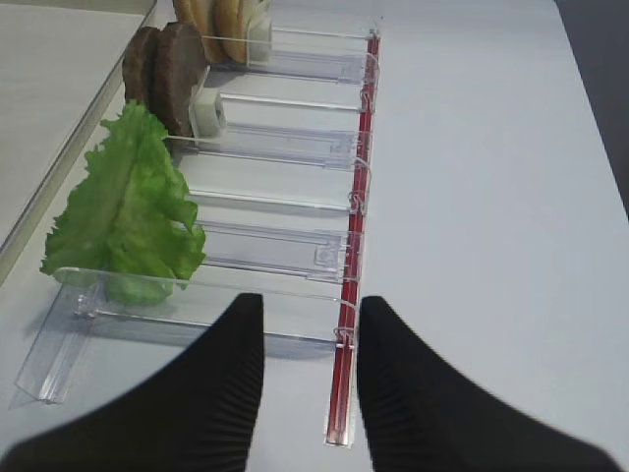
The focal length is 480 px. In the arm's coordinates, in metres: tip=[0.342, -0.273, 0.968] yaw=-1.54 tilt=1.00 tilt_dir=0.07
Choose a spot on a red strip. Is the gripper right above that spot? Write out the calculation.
Red strip: at (344, 363)
Where the gripper would land: (329, 454)
Offset right in the picture ~ 0.010 m
Offset up in the picture ~ 0.051 m
Picture right, in the arm's axes = (cos(yaw), sin(yaw)) = (cos(-1.54), sin(-1.54)) = (0.031, -1.000)
Picture up, in the arm's axes = (-sin(yaw), cos(yaw)) = (1.000, 0.031)
Move = offset right * picture right + offset up * picture up = 0.010 * (0.031, -1.000) + 0.051 * (1.000, 0.031) = (0.051, -0.008) m
Goal = tip + move = (0.342, -0.273) + (0.051, -0.008) = (0.393, -0.281) m
Length of the move = sqrt(0.051**2 + (-0.008)**2) = 0.052 m
Lined up (within 0.02 m)? 0.052 >= 0.02, so no
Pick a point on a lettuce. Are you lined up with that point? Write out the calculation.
Lettuce: at (128, 218)
Where the gripper would land: (329, 454)
Offset right in the picture ~ -0.116 m
Offset up in the picture ~ 0.117 m
Picture right, in the arm's axes = (cos(yaw), sin(yaw)) = (cos(-1.54), sin(-1.54)) = (0.031, -1.000)
Picture up, in the arm's axes = (-sin(yaw), cos(yaw)) = (1.000, 0.031)
Move = offset right * picture right + offset up * picture up = -0.116 * (0.031, -1.000) + 0.117 * (1.000, 0.031) = (0.113, 0.120) m
Goal = tip + move = (0.342, -0.273) + (0.113, 0.120) = (0.455, -0.153) m
Length of the move = sqrt(0.113**2 + 0.120**2) = 0.165 m
Lined up (within 0.02 m)? 0.165 >= 0.02, so no
